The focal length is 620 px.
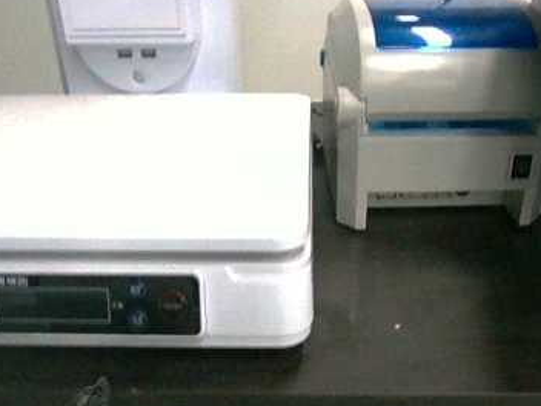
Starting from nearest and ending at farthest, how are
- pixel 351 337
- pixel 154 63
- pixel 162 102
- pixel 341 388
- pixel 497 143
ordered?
pixel 341 388
pixel 351 337
pixel 497 143
pixel 162 102
pixel 154 63

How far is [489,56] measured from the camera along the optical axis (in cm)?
47.6

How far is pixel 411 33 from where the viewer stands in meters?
0.485

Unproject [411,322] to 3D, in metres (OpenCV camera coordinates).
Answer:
(0.095, 0.081, 0.412)

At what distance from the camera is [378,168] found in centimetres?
50.4

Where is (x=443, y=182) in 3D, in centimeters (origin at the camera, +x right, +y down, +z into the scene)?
(14.2, -1.6, 51.0)

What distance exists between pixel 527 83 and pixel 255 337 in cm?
29.3

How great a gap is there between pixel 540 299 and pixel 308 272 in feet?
0.619

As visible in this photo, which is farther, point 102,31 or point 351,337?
point 102,31

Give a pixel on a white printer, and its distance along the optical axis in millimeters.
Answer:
(440, 113), 484 millimeters

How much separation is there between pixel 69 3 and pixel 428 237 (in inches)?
15.50

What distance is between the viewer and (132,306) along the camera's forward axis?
347mm

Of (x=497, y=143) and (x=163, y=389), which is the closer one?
(x=163, y=389)

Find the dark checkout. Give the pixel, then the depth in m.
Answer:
(471, 326), 0.406 m

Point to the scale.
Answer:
(56, 211)

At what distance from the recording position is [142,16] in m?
0.608

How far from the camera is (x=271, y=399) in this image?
1.152 ft

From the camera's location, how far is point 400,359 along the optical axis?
1.235 feet

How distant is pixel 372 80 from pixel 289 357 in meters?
0.222

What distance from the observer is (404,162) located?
0.502m
